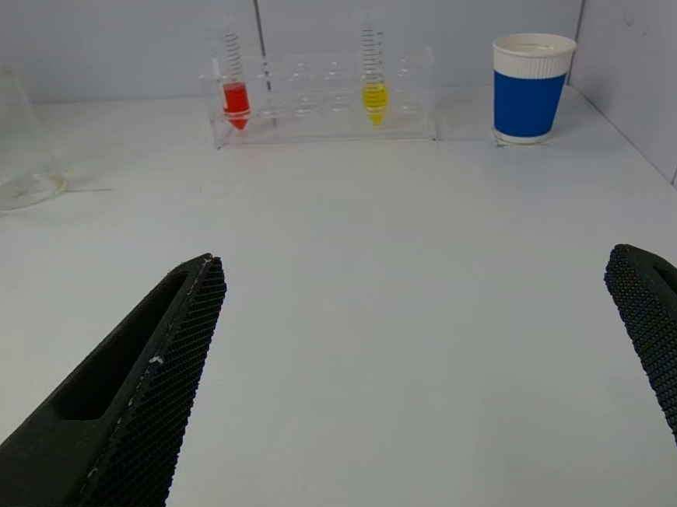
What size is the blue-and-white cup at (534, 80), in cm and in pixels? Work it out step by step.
Real size ≈ 11.1 cm
Edges: (534, 33), (534, 142)
Apparent size = 142 − 33 = 109 px
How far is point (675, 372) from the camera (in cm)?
9.4
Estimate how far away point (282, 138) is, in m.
0.551
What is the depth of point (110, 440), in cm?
7.4
